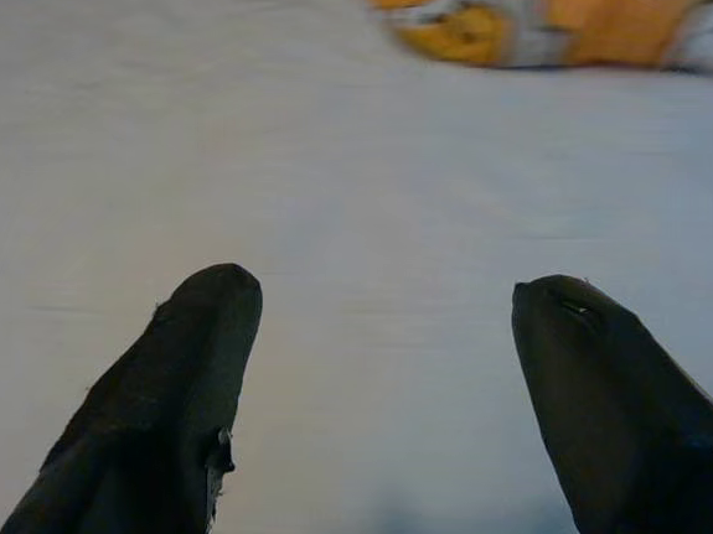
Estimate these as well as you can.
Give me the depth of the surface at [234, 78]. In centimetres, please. about 49.7 centimetres
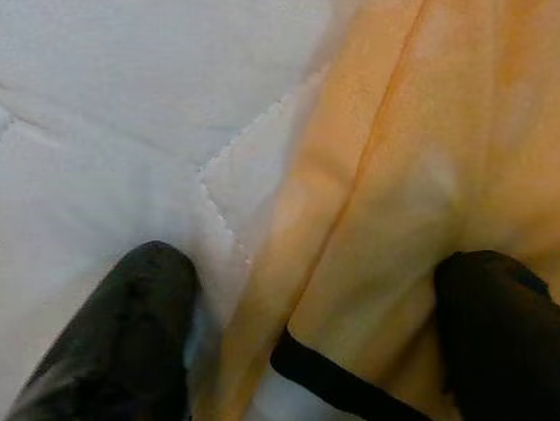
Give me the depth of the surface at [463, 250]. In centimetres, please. about 9.1 centimetres
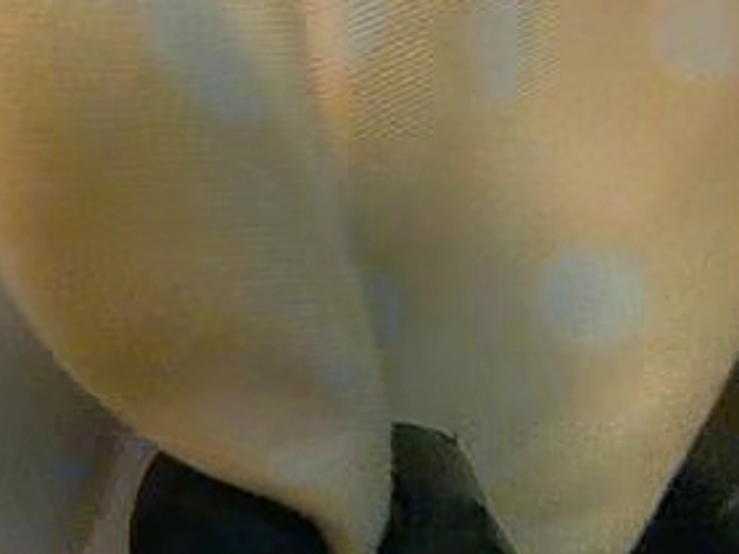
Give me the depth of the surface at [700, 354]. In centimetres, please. about 11.0 centimetres
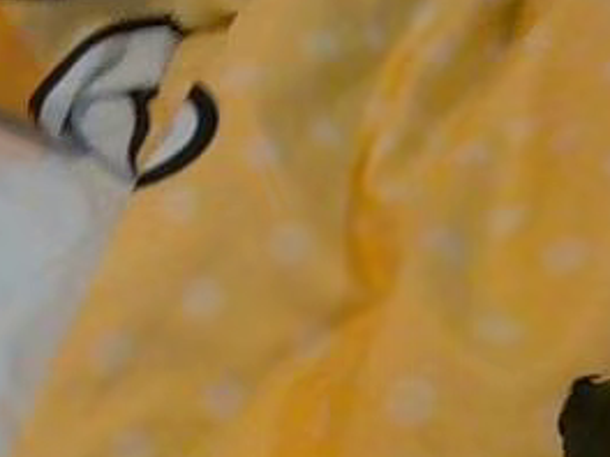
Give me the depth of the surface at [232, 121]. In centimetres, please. about 26.7 centimetres
